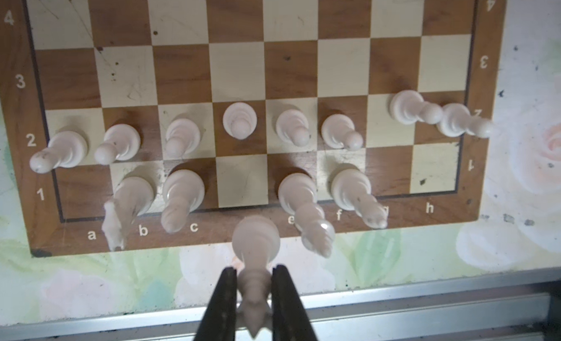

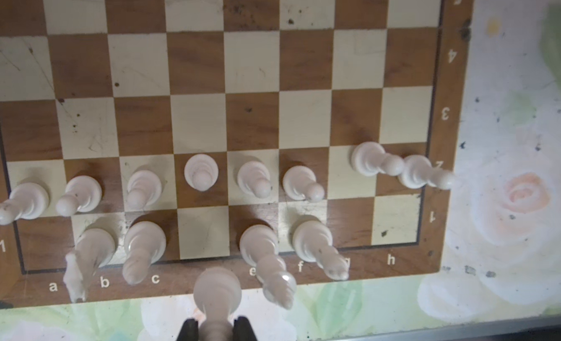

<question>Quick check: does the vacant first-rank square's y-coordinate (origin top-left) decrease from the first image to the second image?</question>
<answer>No</answer>
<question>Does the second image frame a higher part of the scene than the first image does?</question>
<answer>Yes</answer>
